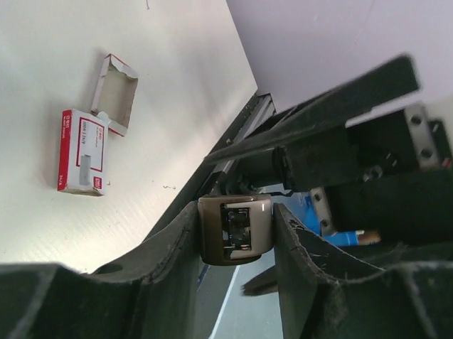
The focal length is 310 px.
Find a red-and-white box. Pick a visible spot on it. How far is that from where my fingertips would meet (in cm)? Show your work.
Where the fingertips would meet: pixel (237, 208), depth ≈ 14.9 cm
Red-and-white box: pixel (81, 174), depth ≈ 24.4 cm
Ahead = object depth - fingertip depth = 24.4 - 14.9 = 9.5 cm
Right of the fingertips ≈ -12.7 cm
Down from the fingertips ≈ -1.6 cm
Straight-line distance = sqrt(ahead^2 + right^2 + down^2) = sqrt(9.5^2 + (-12.7)^2 + (-1.6)^2) = 15.9 cm
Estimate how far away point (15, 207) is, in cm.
21.1
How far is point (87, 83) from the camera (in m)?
0.286
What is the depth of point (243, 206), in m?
0.122
